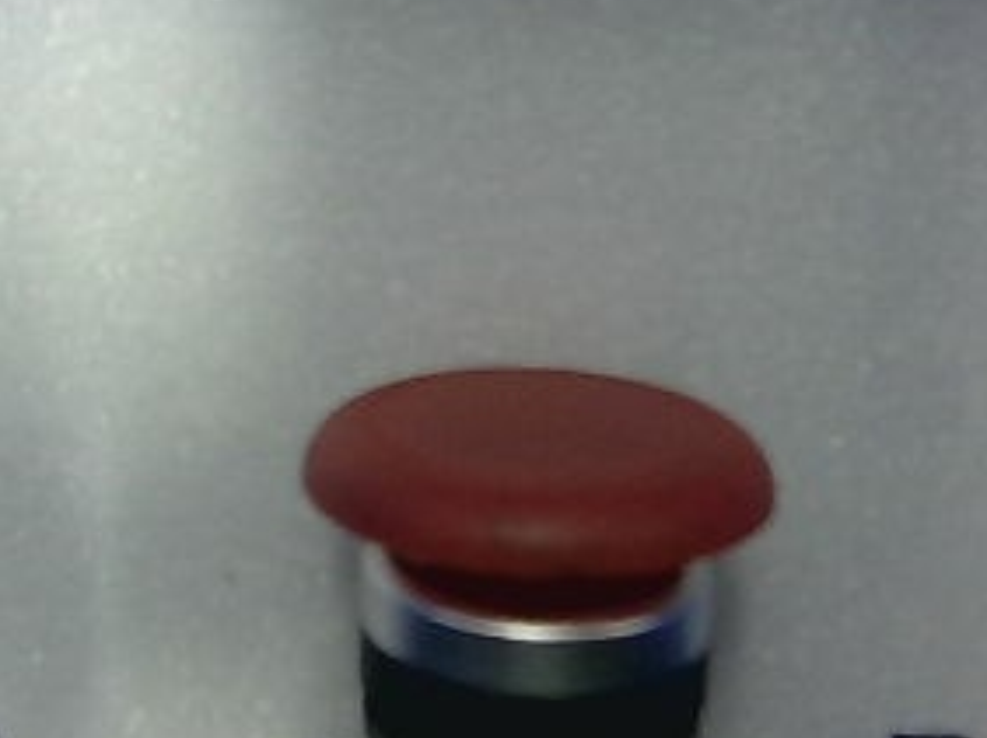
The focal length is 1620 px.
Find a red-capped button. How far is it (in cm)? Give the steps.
Pixel: (516, 491)
Edges: (309, 491), (771, 491)
Size in the image = 771 − 309 = 462 px
True size ≈ 3.8 cm
Distance from the camera = focal length × true size ÷ size in the image = 1620 × 3.8 ÷ 462 = 13.3 cm
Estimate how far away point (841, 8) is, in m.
0.152
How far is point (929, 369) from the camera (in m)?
0.155
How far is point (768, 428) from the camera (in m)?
0.156
